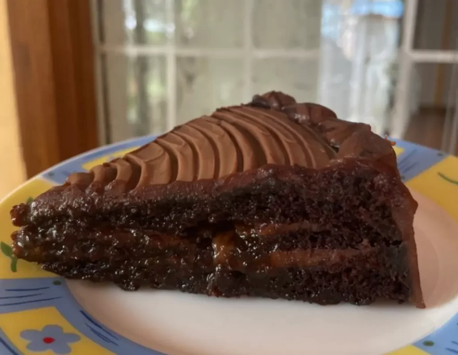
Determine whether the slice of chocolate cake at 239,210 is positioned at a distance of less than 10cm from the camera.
no
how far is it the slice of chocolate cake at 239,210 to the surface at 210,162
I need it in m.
0.019m
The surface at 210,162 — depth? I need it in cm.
24.2cm
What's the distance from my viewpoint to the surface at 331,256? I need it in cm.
23.7cm
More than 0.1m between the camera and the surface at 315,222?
yes
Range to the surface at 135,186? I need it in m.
0.238m
